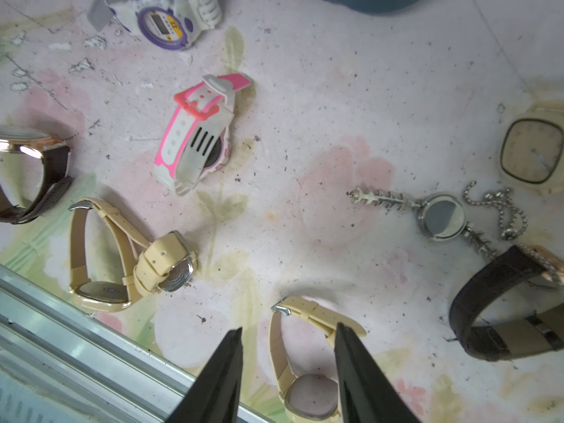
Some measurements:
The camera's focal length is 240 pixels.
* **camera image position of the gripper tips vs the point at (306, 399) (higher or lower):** higher
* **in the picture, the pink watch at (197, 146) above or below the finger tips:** above
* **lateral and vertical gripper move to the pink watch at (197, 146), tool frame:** 0.058 m left and 0.053 m up
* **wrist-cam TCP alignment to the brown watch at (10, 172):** 0.224 m left and 0.026 m up
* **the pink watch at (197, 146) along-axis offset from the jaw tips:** 0.088 m
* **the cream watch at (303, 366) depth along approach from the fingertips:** 0.043 m
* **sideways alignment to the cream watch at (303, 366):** 0.011 m right
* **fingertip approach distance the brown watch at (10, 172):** 0.117 m
